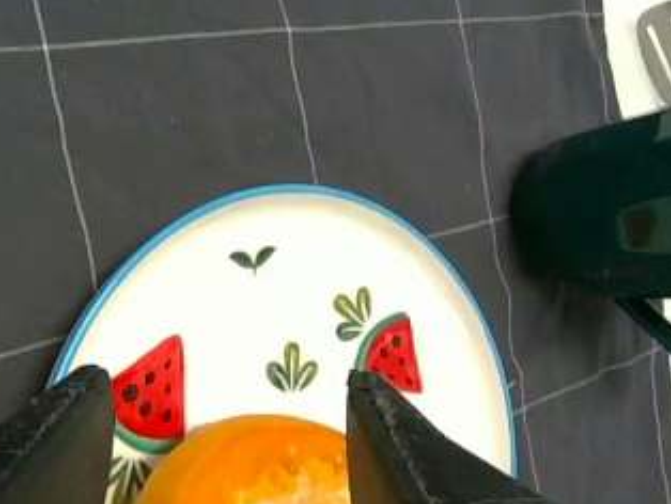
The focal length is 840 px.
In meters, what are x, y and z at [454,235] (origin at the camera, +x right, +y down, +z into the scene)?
(0.050, -0.006, 0.365)

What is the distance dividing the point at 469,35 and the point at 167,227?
0.620 feet

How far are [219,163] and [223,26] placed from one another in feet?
0.161

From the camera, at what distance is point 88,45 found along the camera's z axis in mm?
262

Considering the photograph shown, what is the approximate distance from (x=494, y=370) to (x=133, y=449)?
0.160m

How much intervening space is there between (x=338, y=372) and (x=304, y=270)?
4.1 cm

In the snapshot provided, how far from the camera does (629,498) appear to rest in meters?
0.434

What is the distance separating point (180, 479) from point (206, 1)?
163 millimetres

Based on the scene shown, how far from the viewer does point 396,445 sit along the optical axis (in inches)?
4.12

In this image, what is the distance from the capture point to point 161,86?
0.278m

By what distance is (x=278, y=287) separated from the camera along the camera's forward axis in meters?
0.295

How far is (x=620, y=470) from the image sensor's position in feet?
1.412

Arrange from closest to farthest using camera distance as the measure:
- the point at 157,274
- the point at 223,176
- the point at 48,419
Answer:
the point at 48,419
the point at 157,274
the point at 223,176

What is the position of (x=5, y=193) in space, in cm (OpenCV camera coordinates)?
(-9.7, -1.7, 24.1)

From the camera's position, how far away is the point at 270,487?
0.244m

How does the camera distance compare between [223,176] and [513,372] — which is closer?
[223,176]

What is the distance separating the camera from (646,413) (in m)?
0.449

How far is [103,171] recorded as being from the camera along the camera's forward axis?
26.2 cm

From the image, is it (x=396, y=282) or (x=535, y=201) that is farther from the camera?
(x=535, y=201)

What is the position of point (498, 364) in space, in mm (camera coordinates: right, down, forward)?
(66, 46, 350)

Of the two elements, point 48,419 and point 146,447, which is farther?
point 146,447

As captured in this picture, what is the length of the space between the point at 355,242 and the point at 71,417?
0.689ft

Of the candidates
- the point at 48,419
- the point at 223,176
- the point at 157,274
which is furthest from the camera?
the point at 223,176
